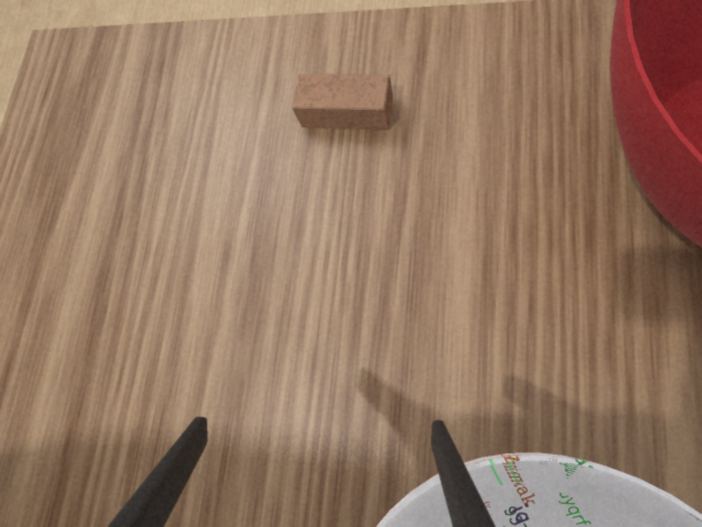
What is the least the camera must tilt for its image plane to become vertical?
71 deg
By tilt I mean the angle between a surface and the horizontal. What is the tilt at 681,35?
59 deg
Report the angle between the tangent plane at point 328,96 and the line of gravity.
90 deg
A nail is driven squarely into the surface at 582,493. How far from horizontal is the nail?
34 deg
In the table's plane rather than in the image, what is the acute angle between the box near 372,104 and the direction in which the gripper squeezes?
7 deg
